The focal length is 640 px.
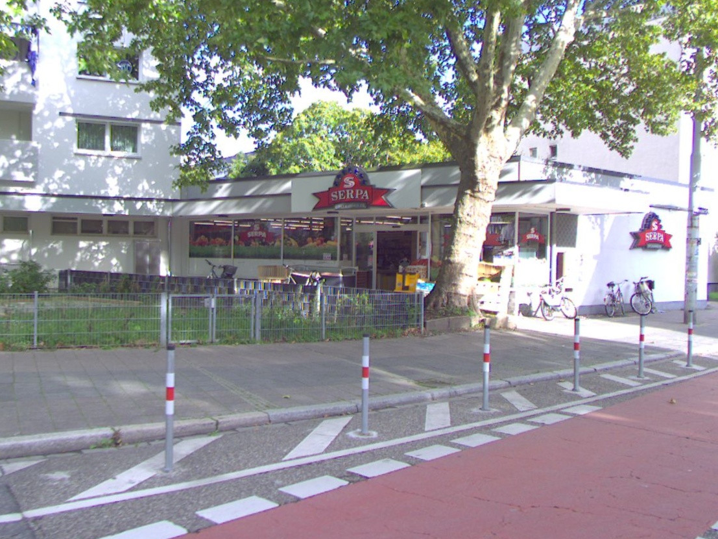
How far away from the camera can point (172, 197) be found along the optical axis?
24.4 metres

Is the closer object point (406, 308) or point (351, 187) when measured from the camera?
point (406, 308)

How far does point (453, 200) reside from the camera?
1769cm

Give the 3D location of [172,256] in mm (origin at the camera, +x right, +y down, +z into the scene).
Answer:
(-7267, -505, 24392)

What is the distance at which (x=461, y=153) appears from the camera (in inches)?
604

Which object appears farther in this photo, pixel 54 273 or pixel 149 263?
pixel 149 263

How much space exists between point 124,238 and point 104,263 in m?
1.20

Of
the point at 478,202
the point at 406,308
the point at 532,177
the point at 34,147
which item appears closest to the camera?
the point at 406,308

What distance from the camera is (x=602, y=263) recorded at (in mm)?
21754

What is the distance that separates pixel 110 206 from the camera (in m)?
21.6

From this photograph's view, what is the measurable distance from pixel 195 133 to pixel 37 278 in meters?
6.92

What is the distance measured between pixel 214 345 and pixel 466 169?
24.3 feet

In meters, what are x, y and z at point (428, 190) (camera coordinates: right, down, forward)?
(1.82, -2.05, 17.99)

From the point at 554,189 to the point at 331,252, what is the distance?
7.78 m

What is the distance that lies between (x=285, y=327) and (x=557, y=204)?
376 inches

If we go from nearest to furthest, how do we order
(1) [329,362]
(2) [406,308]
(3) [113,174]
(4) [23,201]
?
(1) [329,362]
(2) [406,308]
(4) [23,201]
(3) [113,174]

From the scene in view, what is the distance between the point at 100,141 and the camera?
78.1 ft

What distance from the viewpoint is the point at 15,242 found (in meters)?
21.7

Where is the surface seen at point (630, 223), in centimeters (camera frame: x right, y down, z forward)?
(869, -144, 2286)

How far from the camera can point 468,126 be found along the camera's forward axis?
46.9ft

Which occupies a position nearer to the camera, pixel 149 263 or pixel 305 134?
pixel 149 263

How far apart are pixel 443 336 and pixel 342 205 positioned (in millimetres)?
6775

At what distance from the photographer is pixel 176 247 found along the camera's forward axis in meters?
24.5
